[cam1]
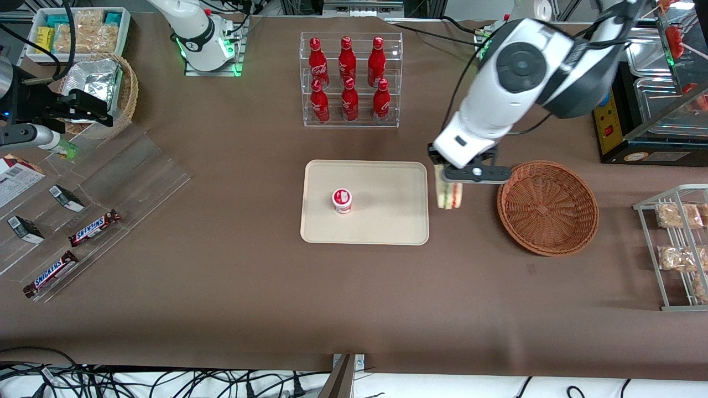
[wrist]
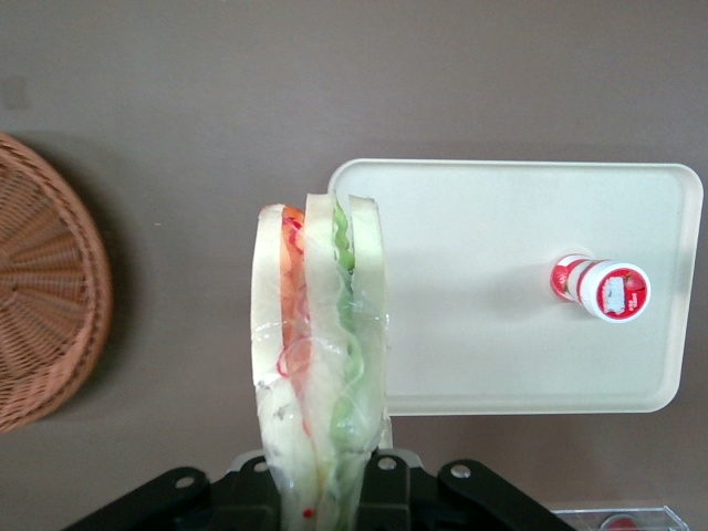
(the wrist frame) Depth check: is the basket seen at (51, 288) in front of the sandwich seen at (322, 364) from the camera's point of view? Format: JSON {"result": false}
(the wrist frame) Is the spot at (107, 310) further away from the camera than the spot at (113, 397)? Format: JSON {"result": false}
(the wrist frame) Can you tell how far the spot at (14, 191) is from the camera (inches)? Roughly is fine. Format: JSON {"result_in": 16}
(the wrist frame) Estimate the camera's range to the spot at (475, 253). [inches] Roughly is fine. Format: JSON {"result_in": 17}
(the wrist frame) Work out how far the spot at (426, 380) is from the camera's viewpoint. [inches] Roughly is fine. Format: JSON {"result_in": 18}
